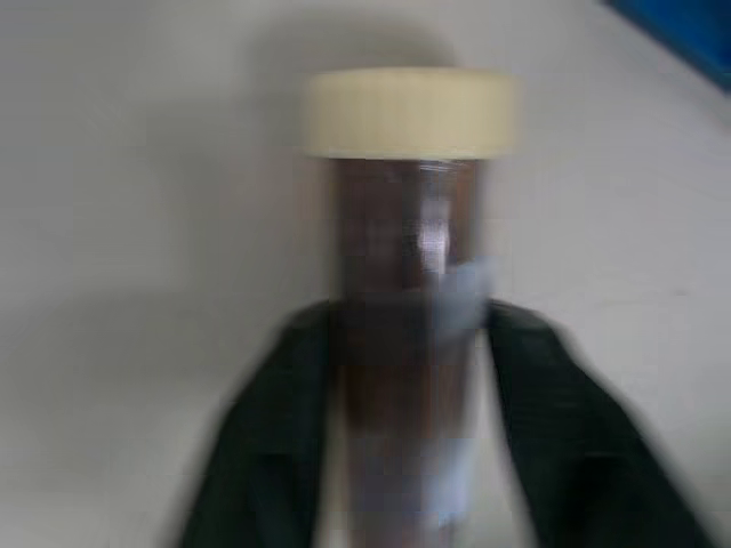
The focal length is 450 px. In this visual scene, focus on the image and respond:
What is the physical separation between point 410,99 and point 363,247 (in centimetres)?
2.6

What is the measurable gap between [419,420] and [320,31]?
0.078 meters

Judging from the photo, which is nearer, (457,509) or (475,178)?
(475,178)

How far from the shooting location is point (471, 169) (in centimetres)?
8.2

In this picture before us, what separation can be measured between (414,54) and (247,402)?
6.9 centimetres

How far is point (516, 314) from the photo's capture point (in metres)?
0.091

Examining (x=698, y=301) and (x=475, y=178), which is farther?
(x=698, y=301)

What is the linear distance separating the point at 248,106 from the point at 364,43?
2.6 cm

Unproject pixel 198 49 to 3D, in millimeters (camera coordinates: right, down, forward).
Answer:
(-33, -44, 88)

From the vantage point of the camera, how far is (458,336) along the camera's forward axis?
0.288 ft

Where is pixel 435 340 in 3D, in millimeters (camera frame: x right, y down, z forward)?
(13, 12, 85)

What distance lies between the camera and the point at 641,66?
88 mm

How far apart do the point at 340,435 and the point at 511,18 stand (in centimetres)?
8.9

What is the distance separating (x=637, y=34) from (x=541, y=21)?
0.019 meters

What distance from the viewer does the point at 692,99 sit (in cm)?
9.0

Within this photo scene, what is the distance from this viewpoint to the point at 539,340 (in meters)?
0.081

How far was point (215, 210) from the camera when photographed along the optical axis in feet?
0.315

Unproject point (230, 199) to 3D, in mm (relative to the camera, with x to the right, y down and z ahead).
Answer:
(-29, -16, 95)

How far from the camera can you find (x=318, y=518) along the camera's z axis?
0.071m

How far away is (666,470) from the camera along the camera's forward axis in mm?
62
